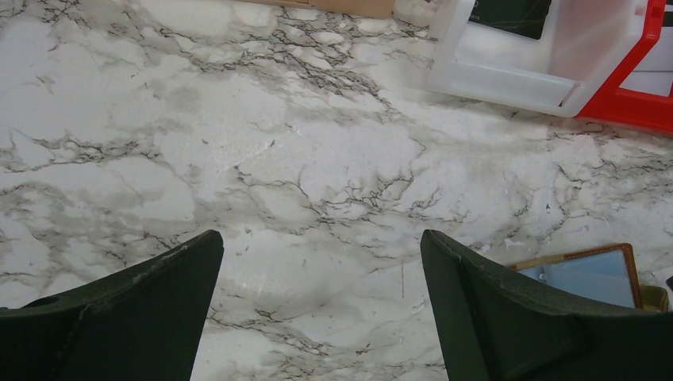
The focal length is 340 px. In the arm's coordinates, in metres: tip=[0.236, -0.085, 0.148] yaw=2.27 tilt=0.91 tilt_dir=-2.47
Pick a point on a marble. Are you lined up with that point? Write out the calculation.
Marble: pixel (317, 143)
Spot straight below the gripper: (322, 224)
Gap right in the image ≈ -0.004 m
Gap up in the image ≈ 0.068 m
Image right, in the arm's axes = (cos(yaw), sin(yaw)) = (cos(2.27), sin(2.27)) = (-0.644, 0.765)
Image up, in the arm's axes = (-sin(yaw), cos(yaw)) = (-0.765, -0.644)
Move = gap right · image right + gap up · image up = -0.004 · (-0.644, 0.765) + 0.068 · (-0.765, -0.644) = (-0.049, -0.047) m
Goal = tip + move = (0.236, -0.085) + (-0.049, -0.047) = (0.187, -0.132) m
Distance to move = √((-0.049)² + (-0.047)²) = 0.068 m
Lined up (within 0.02 m)? 0.068 ≥ 0.02, so no
